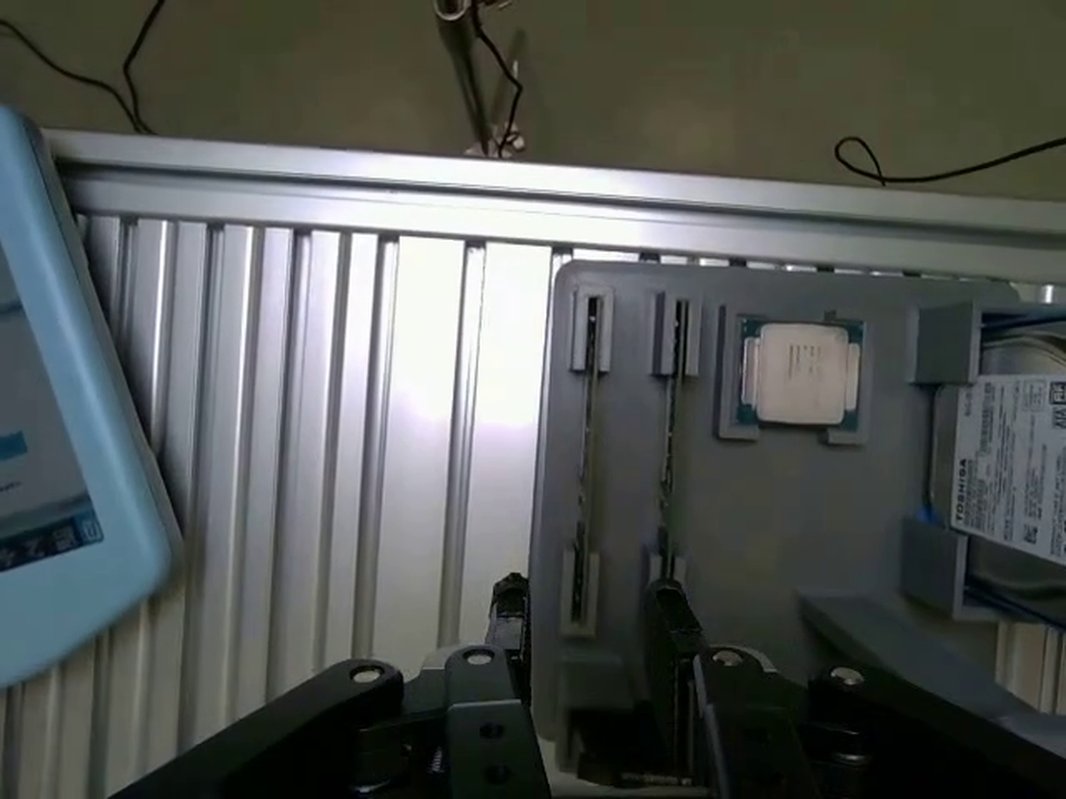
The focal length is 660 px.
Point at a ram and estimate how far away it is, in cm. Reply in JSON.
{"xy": [588, 466], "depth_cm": 28.3}
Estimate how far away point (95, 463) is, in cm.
25.9
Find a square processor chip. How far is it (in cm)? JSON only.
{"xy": [800, 368], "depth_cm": 27.3}
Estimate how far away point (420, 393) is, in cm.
29.7
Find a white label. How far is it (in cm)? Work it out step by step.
Pixel: (1006, 473)
Endpoints: (1006, 375), (1006, 545)
Apparent span = 545 - 375 = 170 px
True span ≈ 6.1 cm
Distance = focal length · true span / apparent span = 660 · 6.1 / 170 = 23.7 cm
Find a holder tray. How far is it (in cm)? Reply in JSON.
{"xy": [785, 533], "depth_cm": 28.7}
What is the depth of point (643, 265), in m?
0.287
